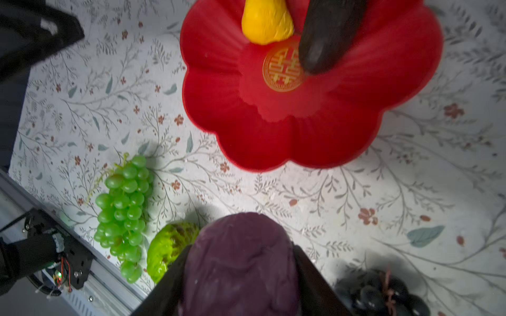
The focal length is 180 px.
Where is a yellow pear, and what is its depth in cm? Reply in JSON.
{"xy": [267, 23], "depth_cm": 19.5}
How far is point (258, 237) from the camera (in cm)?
7.1
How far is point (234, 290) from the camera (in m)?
0.060
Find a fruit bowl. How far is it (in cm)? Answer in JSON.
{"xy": [278, 115], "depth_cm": 22.8}
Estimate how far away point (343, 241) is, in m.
0.201
